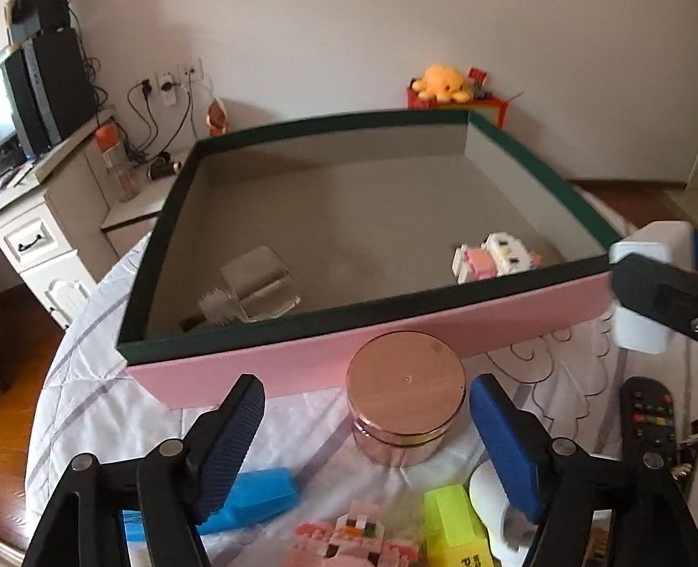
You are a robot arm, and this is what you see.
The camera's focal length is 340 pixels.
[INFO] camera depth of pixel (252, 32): 87 centimetres.
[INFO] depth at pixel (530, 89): 116 centimetres.
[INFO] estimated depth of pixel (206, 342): 13 centimetres.
